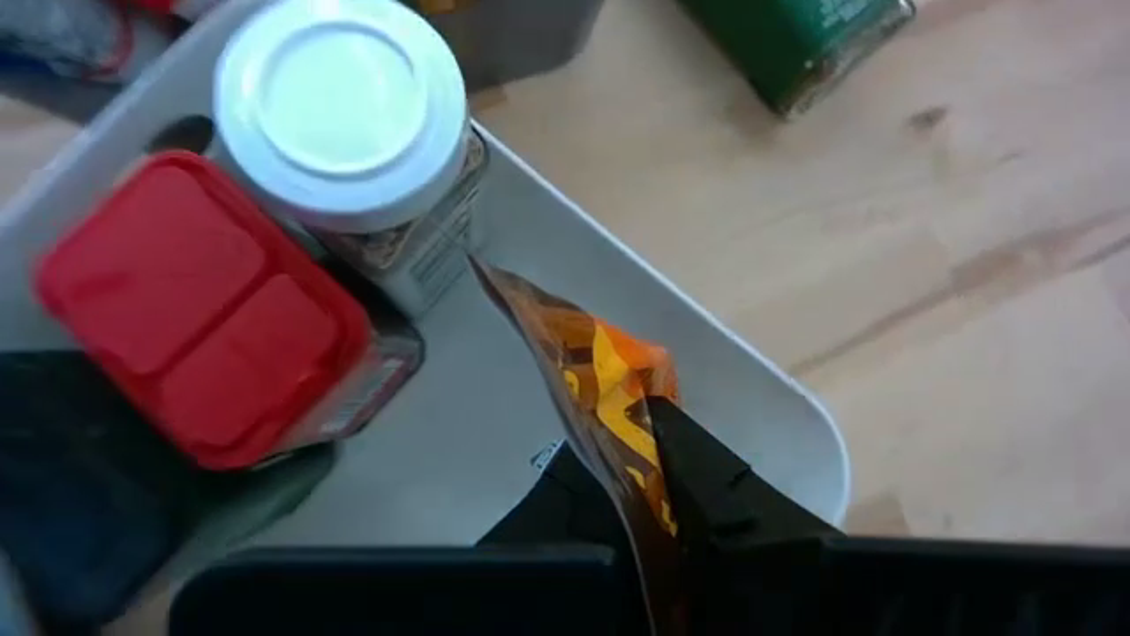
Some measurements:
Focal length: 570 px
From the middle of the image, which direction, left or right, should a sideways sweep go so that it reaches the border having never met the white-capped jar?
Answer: right
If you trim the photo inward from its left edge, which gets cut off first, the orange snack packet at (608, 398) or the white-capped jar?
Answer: the white-capped jar
